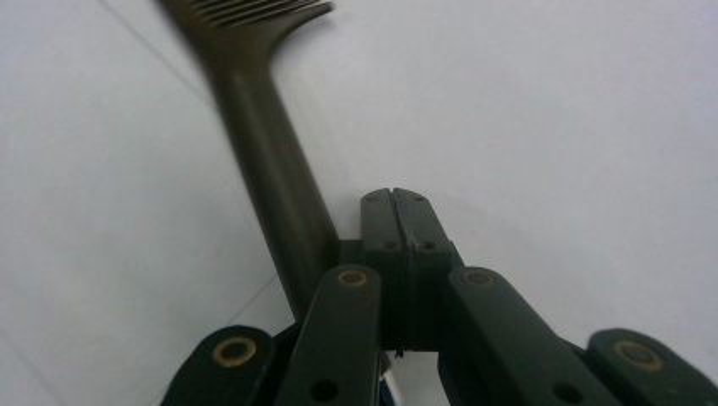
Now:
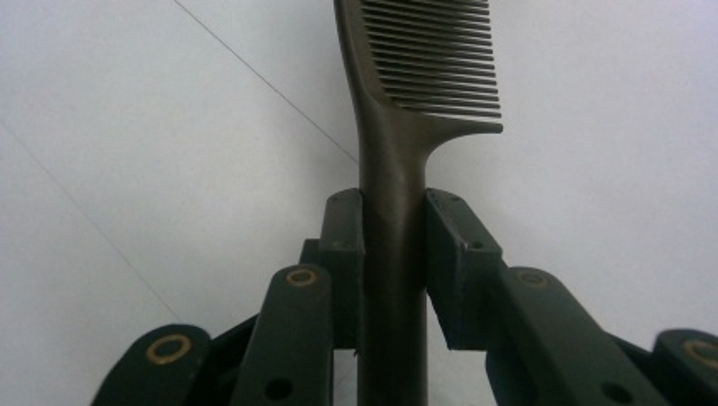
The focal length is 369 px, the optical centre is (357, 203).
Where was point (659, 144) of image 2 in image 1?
[633, 67]
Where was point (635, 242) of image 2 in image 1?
[579, 205]
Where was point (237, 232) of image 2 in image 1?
[58, 193]
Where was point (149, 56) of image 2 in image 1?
out of view
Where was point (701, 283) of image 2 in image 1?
[661, 259]
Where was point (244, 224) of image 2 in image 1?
[66, 182]
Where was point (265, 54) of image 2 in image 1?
out of view
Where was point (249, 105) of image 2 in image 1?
[75, 25]
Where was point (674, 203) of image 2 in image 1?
[642, 151]
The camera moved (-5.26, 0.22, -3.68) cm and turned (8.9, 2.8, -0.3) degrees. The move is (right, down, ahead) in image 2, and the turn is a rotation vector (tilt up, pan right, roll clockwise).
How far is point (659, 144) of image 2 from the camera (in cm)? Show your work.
Same point in image 1: (633, 67)
Lens distortion: small
Without the rotation = (633, 67) rotated by (-8.9, -2.8, 0.3) degrees = (596, 134)
Parallax in x = 596 - 659 = -63 px
Pixels from centre = 596 - 357 = 239 px
Depth = (focal length * move right - pixels from centre * move ahead) / parallax = (369 * (-5.26) - 239 * (-3.68)) / (-63) = (-1940.94 - (-879.52)) / (-63) = -1061.42 / (-63) = 16.8 cm
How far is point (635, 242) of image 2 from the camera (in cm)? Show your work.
Same point in image 1: (579, 205)
Lens distortion: small
Without the rotation = (579, 205) rotated by (-8.9, -2.8, 0.3) degrees = (558, 263)
Parallax in x = 558 - 635 = -77 px
Pixels from centre = 558 - 357 = 201 px
Depth = (focal length * move right - pixels from centre * move ahead) / parallax = (369 * (-5.26) - 201 * (-3.68)) / (-77) = (-1940.94 - (-739.68)) / (-77) = -1201.26 / (-77) = 15.6 cm
